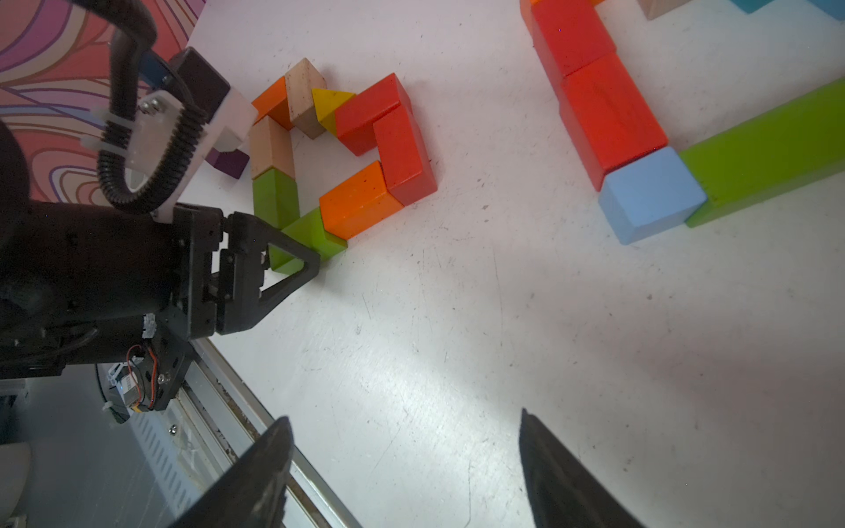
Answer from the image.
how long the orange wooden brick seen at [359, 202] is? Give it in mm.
Estimated 59mm.
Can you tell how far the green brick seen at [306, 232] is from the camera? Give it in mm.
The depth is 247mm.
